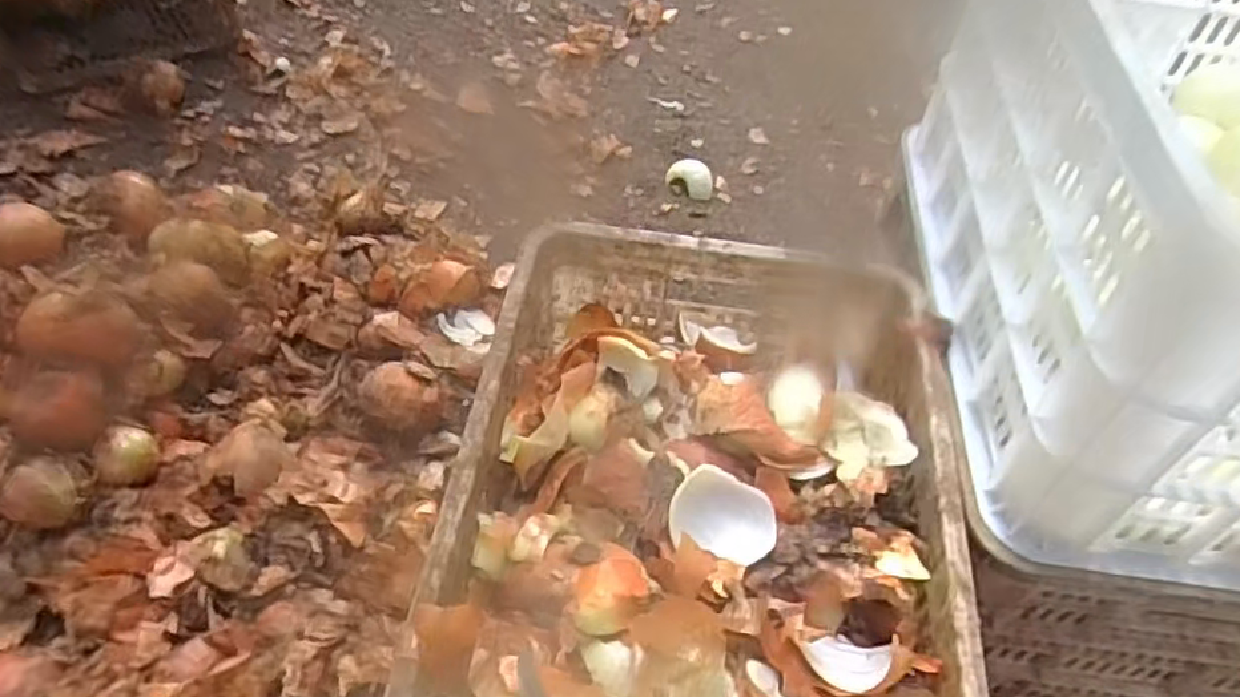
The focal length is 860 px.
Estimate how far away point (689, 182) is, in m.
1.227
